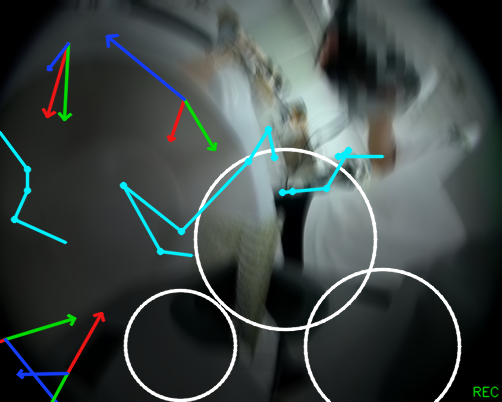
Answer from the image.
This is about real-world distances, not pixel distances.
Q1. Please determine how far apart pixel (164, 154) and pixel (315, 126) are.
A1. around 414.3 centimetres

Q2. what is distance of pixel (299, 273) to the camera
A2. around 6.8 centimetres

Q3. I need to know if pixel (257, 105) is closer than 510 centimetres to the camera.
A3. yes

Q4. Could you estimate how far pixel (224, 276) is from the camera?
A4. around 7.7 centimetres

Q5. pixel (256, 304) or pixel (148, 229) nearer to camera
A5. pixel (256, 304)

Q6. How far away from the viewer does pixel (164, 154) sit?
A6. around 13.4 centimetres

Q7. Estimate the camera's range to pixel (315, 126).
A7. around 292.4 centimetres

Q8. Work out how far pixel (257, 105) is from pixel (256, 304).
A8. around 344.0 centimetres

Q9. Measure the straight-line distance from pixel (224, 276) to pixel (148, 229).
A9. around 11.5 centimetres

